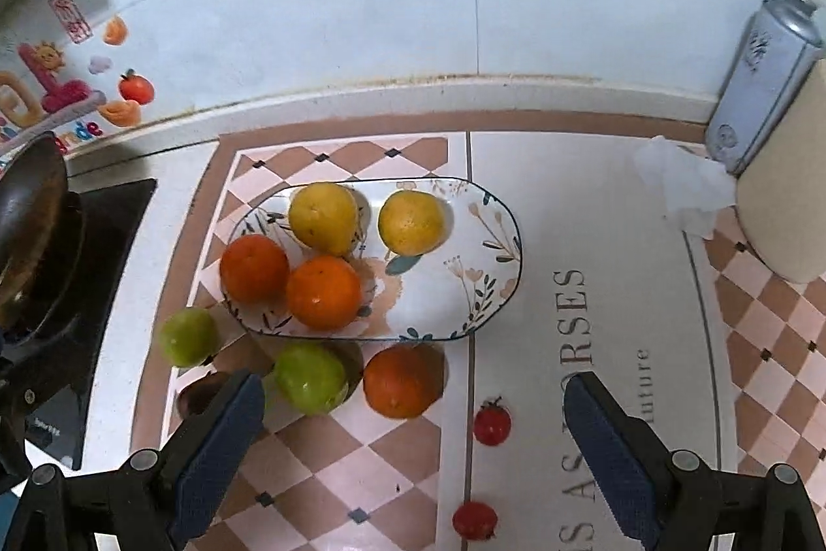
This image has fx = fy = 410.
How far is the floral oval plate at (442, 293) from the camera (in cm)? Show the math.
True size ≈ 15.2 cm
Edges: (349, 258), (521, 260)
Size in pixels = √((521 − 349)² + (260 − 258)²) = 172 px
Depth = focal length × true size / size in pixels = 410 × 15.2 / 172 = 36.2 cm
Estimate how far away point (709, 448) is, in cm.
24.8
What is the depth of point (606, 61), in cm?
37.0
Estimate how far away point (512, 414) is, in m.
0.293
